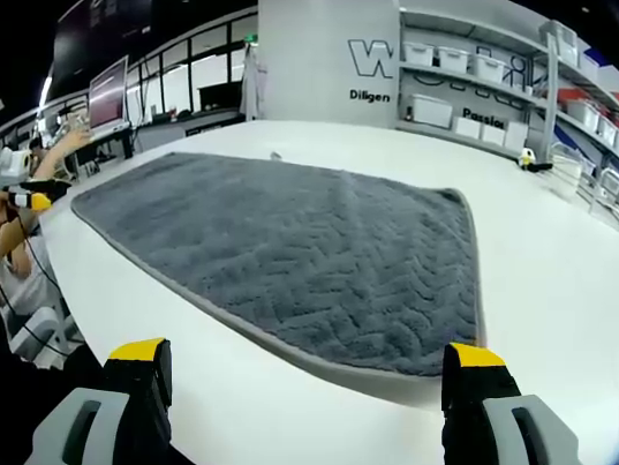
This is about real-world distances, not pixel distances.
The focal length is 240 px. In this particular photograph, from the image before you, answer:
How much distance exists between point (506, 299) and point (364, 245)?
15.2 centimetres

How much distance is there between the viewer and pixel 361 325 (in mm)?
148

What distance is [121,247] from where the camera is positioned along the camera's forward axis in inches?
8.71

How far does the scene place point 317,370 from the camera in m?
0.126

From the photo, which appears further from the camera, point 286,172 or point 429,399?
point 286,172

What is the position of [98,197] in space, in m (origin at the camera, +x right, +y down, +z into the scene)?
(-0.427, -0.072, 0.352)

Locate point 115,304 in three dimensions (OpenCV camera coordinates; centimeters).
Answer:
(-16.7, 6.2, 15.4)

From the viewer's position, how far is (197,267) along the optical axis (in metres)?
0.200

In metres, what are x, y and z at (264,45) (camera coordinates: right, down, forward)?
(-0.532, -2.304, 2.311)

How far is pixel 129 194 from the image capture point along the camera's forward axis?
0.355 m

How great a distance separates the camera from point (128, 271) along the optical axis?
19.1cm

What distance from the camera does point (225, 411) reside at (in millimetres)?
100

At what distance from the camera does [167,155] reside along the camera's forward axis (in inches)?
22.94

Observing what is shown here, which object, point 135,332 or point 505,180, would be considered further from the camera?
point 505,180

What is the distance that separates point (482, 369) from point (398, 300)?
99 millimetres

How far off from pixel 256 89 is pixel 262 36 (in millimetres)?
789

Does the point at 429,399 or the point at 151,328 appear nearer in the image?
the point at 429,399

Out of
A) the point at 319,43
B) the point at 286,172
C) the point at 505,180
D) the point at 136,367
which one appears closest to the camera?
the point at 136,367

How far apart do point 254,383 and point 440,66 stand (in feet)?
8.118

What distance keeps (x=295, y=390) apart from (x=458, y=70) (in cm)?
245.1

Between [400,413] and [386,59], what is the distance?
2.923m

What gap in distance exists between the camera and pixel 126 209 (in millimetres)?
303

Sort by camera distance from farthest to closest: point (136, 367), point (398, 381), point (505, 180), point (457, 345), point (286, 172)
point (505, 180) → point (286, 172) → point (398, 381) → point (457, 345) → point (136, 367)
